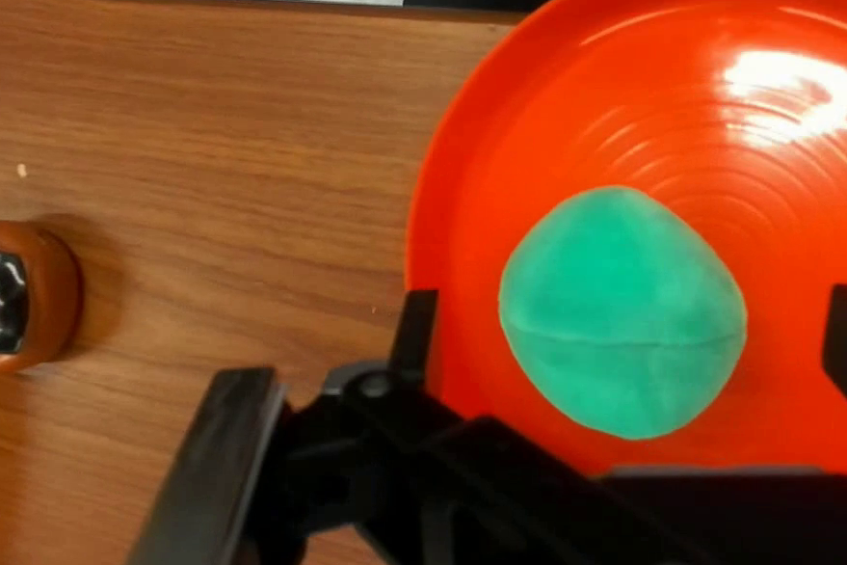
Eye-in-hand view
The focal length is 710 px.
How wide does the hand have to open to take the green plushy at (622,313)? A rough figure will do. 0.07 m, roughly.
